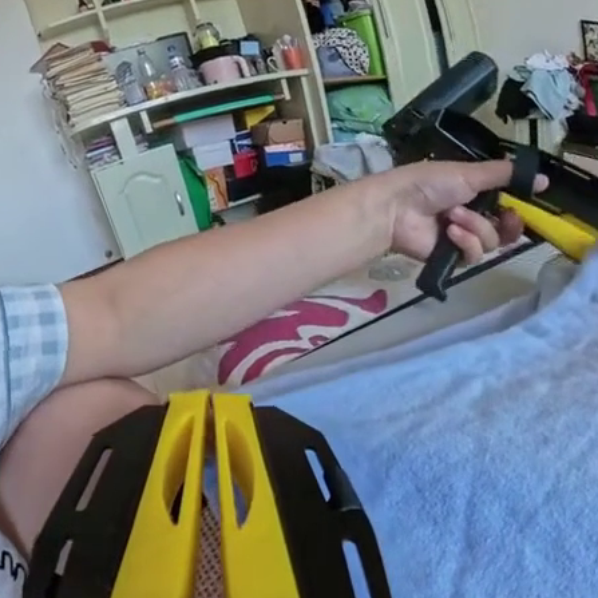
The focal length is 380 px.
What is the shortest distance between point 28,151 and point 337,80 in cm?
168.6

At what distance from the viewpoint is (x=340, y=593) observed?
54 millimetres

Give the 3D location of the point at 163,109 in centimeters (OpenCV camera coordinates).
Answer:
(-58.9, -95.0, 169.0)

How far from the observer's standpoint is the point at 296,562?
0.195ft

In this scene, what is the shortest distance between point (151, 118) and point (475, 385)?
6.159 ft

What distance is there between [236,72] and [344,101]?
1.951 ft

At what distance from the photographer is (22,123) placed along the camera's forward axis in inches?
65.50

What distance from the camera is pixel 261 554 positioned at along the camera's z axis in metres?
0.06

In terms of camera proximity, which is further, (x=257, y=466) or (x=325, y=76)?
(x=325, y=76)

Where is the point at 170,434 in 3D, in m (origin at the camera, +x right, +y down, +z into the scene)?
(-0.033, 0.034, 0.089)

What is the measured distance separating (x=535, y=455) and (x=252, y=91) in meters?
2.08

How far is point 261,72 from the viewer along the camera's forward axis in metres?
1.79

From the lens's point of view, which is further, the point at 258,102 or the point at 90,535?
the point at 258,102

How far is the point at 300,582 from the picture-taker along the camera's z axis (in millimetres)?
56

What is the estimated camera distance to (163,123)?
166.8cm

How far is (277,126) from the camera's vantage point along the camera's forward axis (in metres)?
1.92

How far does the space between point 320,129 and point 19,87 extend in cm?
162.6

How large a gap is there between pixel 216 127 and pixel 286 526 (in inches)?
84.92

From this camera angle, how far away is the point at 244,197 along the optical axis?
7.381ft

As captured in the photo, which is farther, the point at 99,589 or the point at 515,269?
the point at 515,269

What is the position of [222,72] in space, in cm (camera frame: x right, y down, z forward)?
(-30.6, -112.5, 172.3)

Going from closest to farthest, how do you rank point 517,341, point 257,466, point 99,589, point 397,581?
1. point 99,589
2. point 257,466
3. point 397,581
4. point 517,341

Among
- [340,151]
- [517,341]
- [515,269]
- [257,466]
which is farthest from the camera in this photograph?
[340,151]
